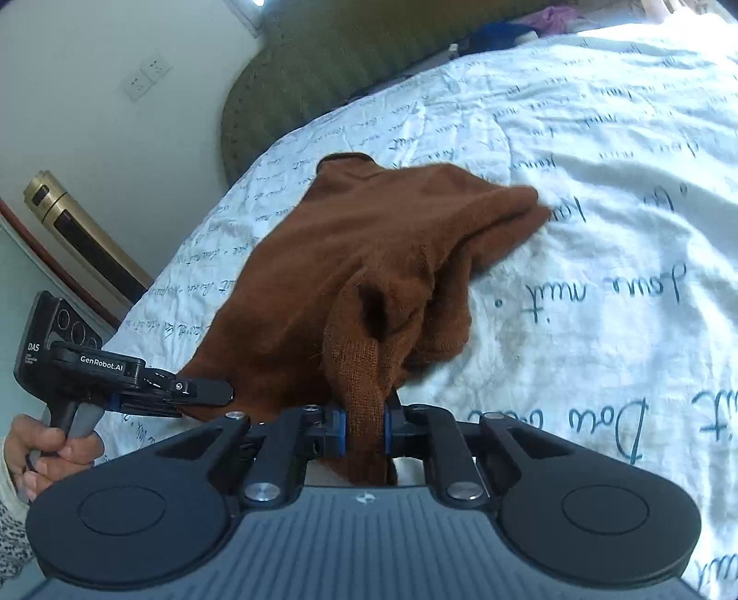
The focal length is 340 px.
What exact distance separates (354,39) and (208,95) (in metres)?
0.526

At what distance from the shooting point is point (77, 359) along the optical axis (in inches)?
6.01

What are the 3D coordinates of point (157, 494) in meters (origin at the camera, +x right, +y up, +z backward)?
(-0.039, -0.035, -0.049)

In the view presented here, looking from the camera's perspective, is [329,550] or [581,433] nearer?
[329,550]

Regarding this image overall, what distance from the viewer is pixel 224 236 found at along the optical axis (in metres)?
0.499

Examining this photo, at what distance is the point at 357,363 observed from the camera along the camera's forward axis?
0.107 m

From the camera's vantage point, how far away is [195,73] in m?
0.841

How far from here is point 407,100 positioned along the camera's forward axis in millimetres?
467

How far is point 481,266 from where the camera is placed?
17.6 centimetres

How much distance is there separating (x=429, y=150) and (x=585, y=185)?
192 millimetres

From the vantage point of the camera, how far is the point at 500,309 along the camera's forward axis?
6.48 inches

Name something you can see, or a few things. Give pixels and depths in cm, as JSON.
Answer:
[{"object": "bedspread", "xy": [600, 286], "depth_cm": 14.0}, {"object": "headboard", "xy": [332, 65], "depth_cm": 94.0}]

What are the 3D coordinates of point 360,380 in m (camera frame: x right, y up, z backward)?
(-0.002, -0.021, -0.104)

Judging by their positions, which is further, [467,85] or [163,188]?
[163,188]

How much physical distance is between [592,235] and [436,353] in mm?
113

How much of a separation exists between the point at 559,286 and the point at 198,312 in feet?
1.240

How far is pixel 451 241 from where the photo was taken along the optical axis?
5.76 inches

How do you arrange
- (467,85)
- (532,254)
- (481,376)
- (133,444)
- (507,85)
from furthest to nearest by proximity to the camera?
(467,85) > (507,85) > (133,444) > (532,254) > (481,376)
